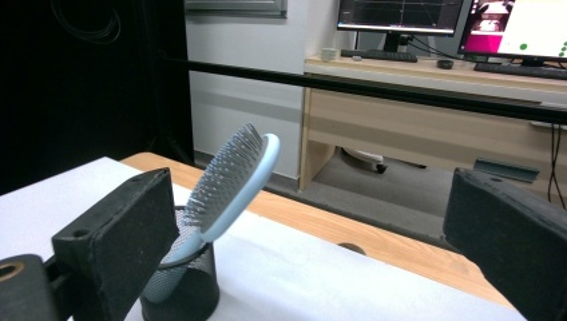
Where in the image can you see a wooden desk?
(413,121)
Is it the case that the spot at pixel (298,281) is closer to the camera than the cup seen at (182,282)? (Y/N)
N
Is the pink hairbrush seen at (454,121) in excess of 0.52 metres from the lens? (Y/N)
no pink hairbrush in view
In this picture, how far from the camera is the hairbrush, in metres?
0.24
